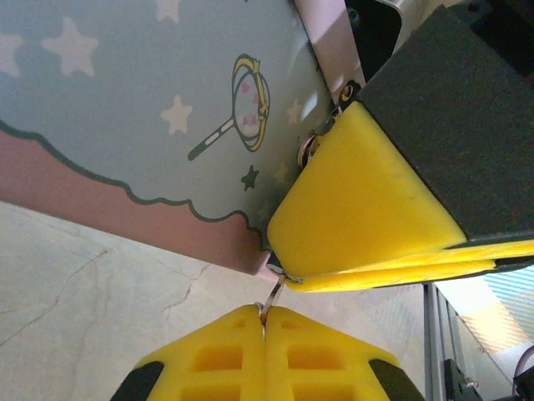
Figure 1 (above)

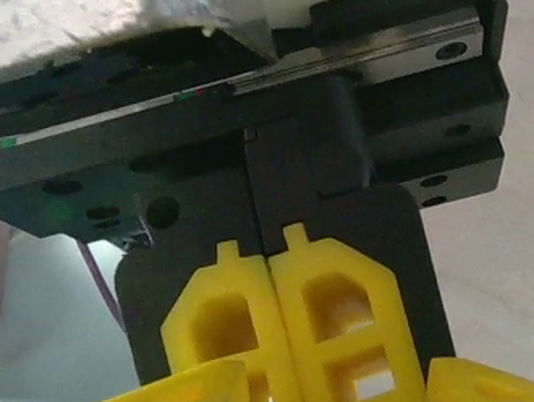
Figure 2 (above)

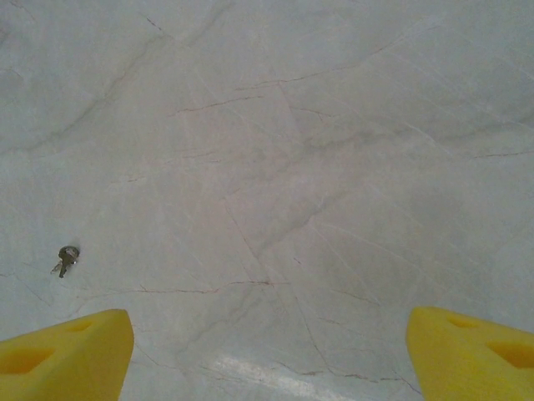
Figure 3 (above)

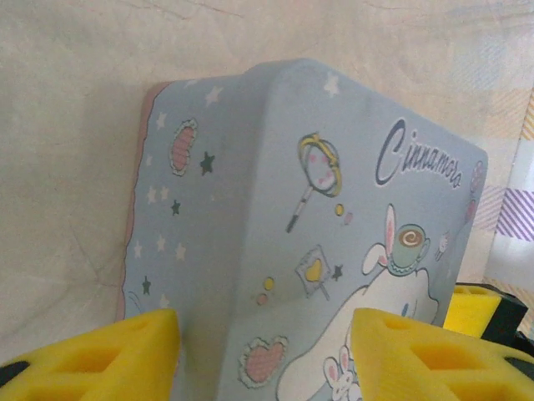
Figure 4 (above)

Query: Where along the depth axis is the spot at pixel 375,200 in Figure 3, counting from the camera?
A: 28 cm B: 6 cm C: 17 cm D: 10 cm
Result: C
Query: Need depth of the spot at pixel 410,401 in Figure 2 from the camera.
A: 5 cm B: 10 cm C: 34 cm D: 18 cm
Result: B
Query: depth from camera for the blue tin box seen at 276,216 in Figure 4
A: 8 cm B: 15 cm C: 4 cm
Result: A
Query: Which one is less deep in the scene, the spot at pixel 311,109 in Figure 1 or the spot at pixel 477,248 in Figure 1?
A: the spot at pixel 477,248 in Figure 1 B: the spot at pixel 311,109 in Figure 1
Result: A
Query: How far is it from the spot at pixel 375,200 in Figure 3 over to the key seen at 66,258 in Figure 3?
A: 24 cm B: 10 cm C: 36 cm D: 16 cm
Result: A
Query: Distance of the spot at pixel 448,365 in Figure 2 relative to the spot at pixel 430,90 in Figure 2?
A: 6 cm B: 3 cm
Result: A
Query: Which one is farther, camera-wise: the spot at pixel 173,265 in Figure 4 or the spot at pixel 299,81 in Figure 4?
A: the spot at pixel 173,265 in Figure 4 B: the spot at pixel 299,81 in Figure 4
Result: A
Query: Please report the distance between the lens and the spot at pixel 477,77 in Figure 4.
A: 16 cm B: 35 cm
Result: B
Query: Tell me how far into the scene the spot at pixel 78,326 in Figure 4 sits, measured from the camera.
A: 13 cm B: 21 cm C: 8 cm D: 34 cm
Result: A
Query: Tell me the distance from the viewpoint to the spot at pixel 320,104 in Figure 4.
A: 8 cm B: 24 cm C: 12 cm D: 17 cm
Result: A
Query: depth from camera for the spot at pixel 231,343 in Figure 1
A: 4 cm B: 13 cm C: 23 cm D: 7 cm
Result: D
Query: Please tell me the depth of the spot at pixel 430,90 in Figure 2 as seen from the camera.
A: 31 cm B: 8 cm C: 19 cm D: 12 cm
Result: D
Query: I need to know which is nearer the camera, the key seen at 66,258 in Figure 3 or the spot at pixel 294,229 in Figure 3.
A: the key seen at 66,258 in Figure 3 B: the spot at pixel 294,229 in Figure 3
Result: B
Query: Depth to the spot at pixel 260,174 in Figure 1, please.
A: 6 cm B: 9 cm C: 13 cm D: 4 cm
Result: B
